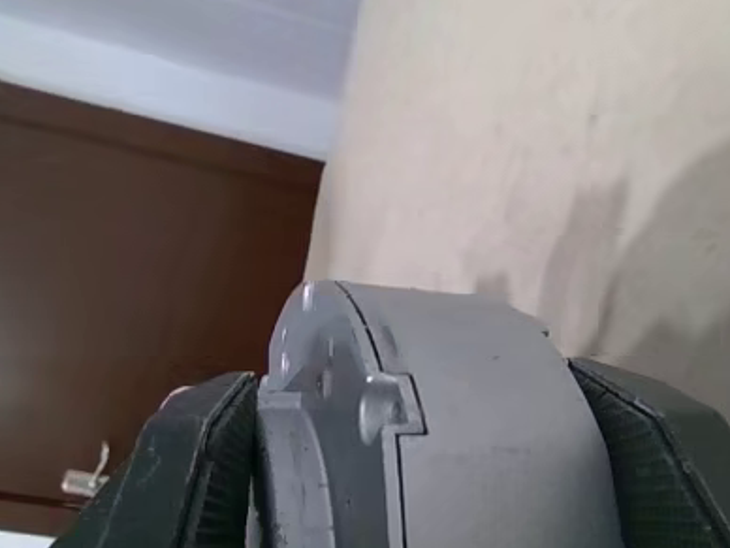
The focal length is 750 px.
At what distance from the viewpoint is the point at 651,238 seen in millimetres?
163

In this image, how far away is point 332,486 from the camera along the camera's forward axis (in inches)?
3.46

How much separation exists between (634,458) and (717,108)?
0.322 ft

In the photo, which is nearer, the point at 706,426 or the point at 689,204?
the point at 706,426

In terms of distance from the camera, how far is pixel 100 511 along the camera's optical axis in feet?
0.221

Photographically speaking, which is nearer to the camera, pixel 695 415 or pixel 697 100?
pixel 695 415

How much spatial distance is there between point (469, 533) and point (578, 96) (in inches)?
6.70

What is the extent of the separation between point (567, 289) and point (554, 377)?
0.357 feet

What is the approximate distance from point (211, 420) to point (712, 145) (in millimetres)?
117

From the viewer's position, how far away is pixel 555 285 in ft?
0.664

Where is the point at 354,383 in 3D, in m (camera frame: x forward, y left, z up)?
(0.087, 0.001, -0.013)

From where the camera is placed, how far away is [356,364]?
8.8 centimetres

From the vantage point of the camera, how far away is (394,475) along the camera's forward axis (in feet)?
0.246

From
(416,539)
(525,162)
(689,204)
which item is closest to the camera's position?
(416,539)

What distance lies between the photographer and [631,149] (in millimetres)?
181

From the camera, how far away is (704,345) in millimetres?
137

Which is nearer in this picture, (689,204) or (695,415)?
(695,415)

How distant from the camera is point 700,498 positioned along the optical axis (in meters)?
0.068

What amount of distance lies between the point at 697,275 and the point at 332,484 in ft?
0.304

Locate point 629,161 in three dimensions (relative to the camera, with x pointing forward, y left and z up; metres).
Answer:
(0.181, -0.063, 0.027)

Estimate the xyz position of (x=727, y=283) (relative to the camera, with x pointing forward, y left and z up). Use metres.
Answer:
(0.136, -0.066, -0.002)

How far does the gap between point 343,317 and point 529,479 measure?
3.1 centimetres

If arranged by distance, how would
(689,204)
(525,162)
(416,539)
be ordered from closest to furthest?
1. (416,539)
2. (689,204)
3. (525,162)
